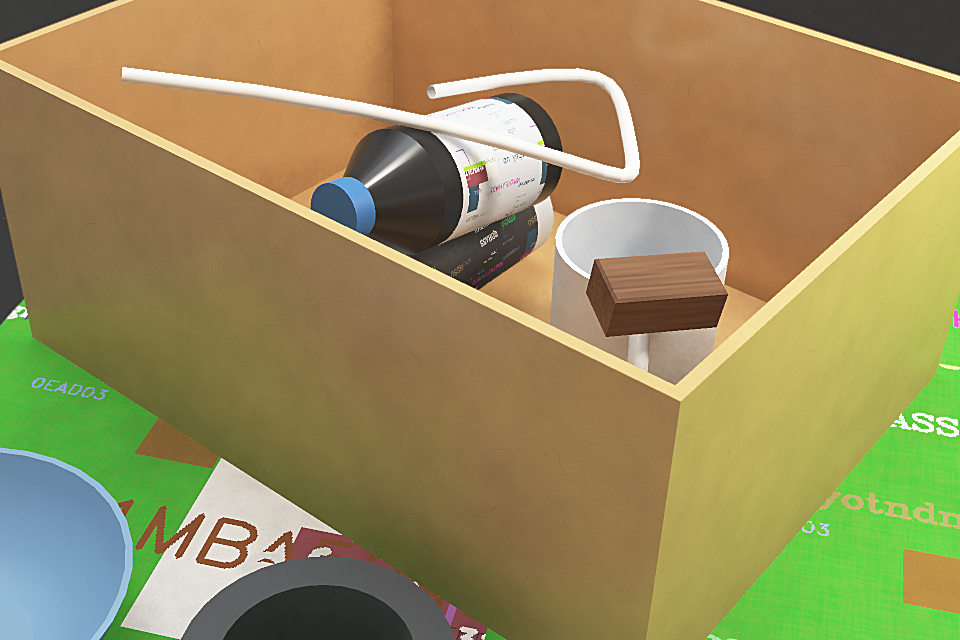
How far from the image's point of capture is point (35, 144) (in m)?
0.65

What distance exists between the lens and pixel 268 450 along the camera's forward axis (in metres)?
0.64

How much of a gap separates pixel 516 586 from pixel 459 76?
1.324ft

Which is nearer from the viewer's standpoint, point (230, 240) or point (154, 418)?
point (230, 240)

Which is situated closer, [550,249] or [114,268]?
[114,268]

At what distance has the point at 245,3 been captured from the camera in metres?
0.77

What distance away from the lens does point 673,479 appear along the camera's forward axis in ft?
1.57

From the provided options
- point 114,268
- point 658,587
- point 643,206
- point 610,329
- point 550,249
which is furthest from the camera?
point 550,249

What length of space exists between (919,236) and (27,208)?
0.43 m

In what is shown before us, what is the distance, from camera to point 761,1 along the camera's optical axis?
8.814ft

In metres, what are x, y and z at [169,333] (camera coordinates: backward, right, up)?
(-0.653, -0.150, -0.007)

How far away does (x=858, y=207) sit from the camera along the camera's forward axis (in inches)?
28.45

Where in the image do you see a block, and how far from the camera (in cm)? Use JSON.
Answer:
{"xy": [655, 293], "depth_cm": 61.4}

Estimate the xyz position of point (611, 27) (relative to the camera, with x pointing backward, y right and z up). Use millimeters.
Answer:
(-772, 75, 167)

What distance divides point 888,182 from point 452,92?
0.23 meters

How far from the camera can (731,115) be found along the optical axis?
74.8cm

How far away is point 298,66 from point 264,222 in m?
0.29

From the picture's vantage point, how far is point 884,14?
8.694ft
